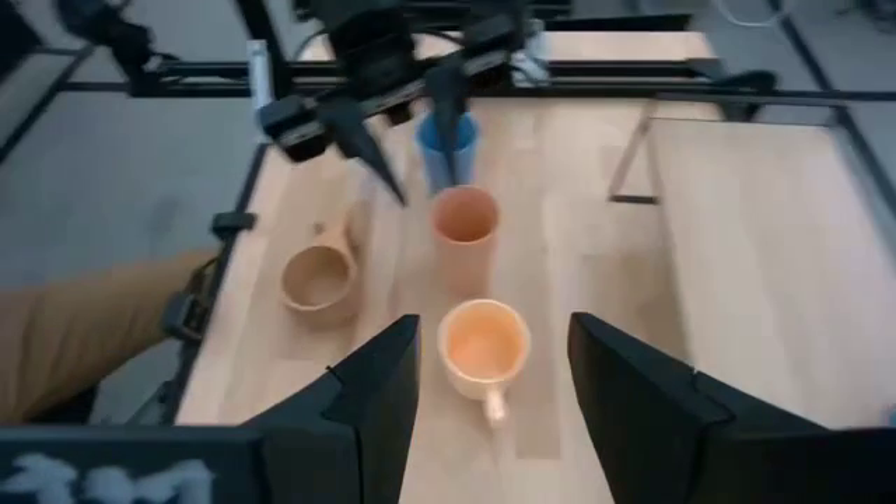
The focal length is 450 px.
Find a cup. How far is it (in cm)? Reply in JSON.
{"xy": [483, 331], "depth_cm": 49.5}
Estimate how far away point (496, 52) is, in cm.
32.4
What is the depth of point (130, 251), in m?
1.541
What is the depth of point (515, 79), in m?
0.743
